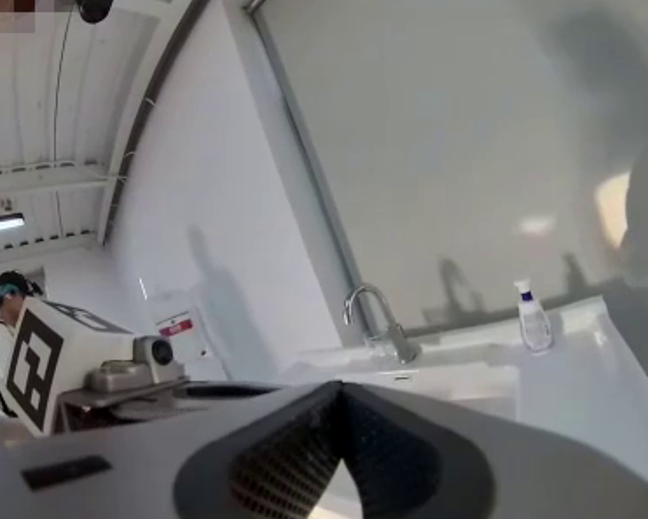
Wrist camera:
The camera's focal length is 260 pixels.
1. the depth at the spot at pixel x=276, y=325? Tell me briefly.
Approximately 1.070 m.
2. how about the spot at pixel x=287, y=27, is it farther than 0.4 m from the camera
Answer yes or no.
Yes.
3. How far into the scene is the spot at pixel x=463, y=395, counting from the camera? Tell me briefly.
Depth: 0.515 m.
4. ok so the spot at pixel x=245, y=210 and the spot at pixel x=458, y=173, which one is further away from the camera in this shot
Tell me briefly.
The spot at pixel x=245, y=210, by depth.
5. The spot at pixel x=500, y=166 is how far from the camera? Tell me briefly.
0.593 m or so.
